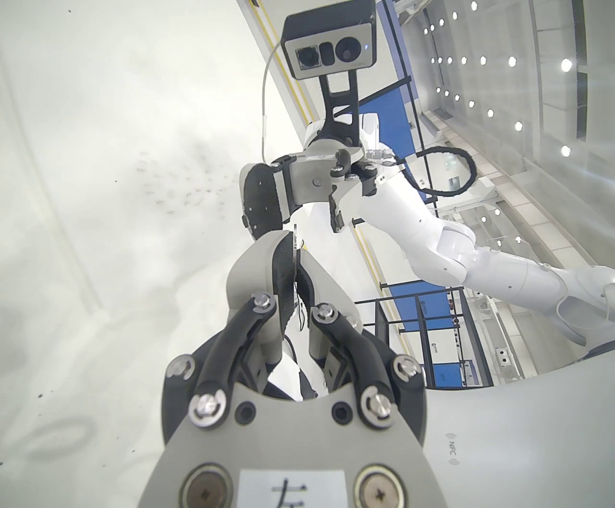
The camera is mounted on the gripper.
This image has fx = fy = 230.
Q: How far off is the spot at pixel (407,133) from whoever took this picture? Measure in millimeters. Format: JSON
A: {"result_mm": 2582}
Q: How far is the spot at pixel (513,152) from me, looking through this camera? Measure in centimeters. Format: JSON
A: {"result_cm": 581.6}
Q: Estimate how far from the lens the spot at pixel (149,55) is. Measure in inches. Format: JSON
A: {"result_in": 9.1}
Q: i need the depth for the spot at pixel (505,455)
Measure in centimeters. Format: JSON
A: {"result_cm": 26.7}
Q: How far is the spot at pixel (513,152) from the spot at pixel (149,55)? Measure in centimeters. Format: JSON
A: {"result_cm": 855.0}
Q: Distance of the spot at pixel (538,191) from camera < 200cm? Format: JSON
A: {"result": false}
